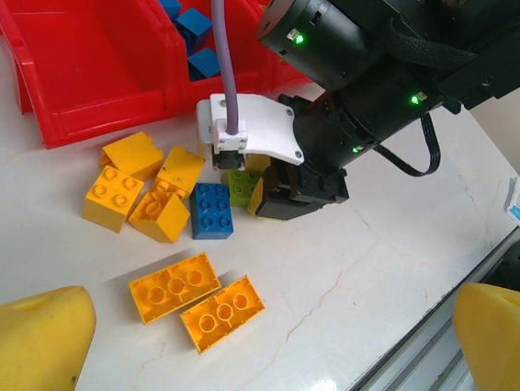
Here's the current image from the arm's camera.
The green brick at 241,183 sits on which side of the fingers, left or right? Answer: Left
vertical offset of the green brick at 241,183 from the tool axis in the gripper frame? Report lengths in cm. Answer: Down by 9.1 centimetres
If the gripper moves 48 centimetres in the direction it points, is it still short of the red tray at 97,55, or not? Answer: No
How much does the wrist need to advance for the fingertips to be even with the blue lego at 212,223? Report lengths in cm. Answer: ~18.9 centimetres
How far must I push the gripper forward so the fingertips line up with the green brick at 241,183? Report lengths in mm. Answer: ~240 millimetres
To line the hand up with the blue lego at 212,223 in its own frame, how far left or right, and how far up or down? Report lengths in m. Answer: Left by 0.049 metres, then down by 0.103 metres
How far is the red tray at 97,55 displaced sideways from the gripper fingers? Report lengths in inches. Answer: Left by 7.0 inches
